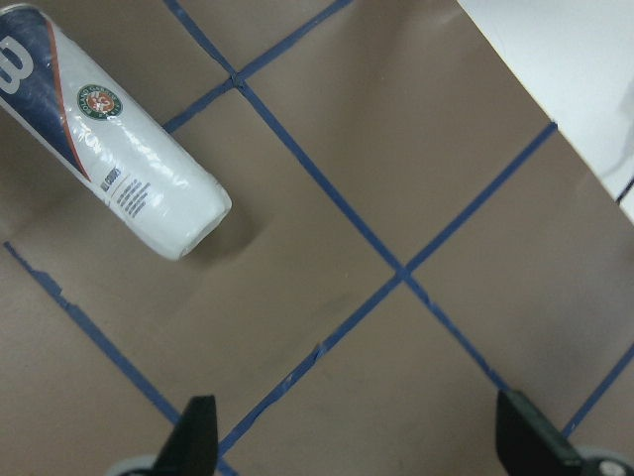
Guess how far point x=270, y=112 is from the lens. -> 43.0 centimeters
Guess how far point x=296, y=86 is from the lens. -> 43.7 centimeters
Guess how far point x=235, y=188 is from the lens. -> 41.8 centimeters
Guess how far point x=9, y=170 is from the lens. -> 38.2 centimeters
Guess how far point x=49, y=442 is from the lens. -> 37.2 centimeters
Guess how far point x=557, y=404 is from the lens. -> 46.4 centimeters
